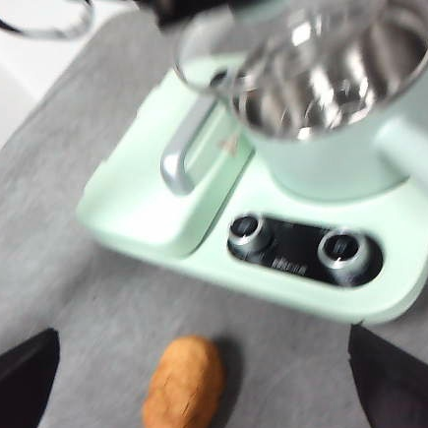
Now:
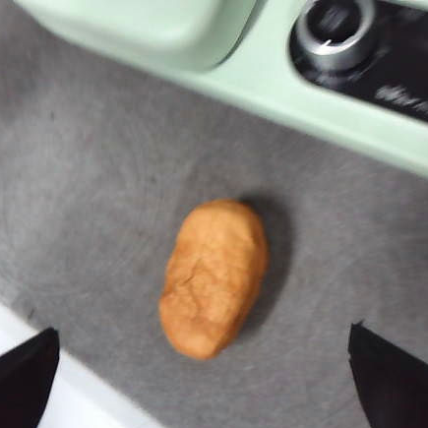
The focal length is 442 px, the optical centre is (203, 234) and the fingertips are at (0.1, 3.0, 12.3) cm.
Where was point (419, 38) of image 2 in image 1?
[293, 235]
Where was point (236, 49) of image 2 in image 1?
[201, 245]
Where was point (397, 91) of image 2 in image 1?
[282, 261]
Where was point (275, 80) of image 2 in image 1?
[221, 260]
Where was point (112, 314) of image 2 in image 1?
out of view
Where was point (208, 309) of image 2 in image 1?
[174, 406]
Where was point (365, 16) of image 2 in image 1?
[259, 222]
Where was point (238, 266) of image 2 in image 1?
[195, 374]
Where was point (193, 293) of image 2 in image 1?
[165, 395]
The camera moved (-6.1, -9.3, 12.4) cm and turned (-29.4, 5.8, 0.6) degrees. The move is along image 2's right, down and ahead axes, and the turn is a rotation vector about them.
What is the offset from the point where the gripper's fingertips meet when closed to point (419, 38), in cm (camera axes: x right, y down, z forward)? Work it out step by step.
Match in image 1: (293, 235)
Lens distortion: small
Without the rotation = (293, 235) rotated by (29.4, -5.8, -0.6) degrees = (254, -13)
Parallax in x = 254 - 419 = -165 px
Pixels from centre = 254 - 203 = 51 px
Depth = (focal length * move right - pixels from centre * move ahead) / parallax = (442 * (-6.1) - 51 * 12.4) / (-165) = (-2696.2 - 632.4) / (-165) = -3328.6 / (-165) = 20.2 cm
Right of the camera = (x - centre x) * depth / focal length = (419 - 203) * 20.2 / 442 = 9.9 cm
Down from the camera = (y - centre y) * depth / focal length = (38 - 234) * 20.2 / 442 = -9.0 cm
Offset = (right, down, depth) - fingertips = (9.9, -9.0, 20.2) - (0.1, 3.0, 12.3) = (9.8, -12.0, 7.9) cm
Between the fingers? no
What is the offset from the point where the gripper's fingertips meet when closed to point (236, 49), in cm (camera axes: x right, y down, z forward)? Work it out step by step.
Match in image 1: (201, 245)
Lens distortion: small
Without the rotation = (201, 245) rotated by (29.4, -5.8, -0.6) degrees = (151, -1)
Parallax in x = 151 - 236 = -85 px
Pixels from centre = 151 - 203 = -52 px
Depth = (focal length * move right - pixels from centre * move ahead) / parallax = (442 * (-6.1) - (-52) * 12.4) / (-85) = (-2696.2 - (-644.8)) / (-85) = -2051.4 / (-85) = 24.1 cm
Right of the camera = (x - centre x) * depth / focal length = (236 - 203) * 24.1 / 442 = 1.8 cm
Down from the camera = (y - centre y) * depth / focal length = (49 - 234) * 24.1 / 442 = -10.1 cm
Offset = (right, down, depth) - fingertips = (1.8, -10.1, 24.1) - (0.1, 3.0, 12.3) = (1.7, -13.1, 11.8) cm
Between the fingers? no
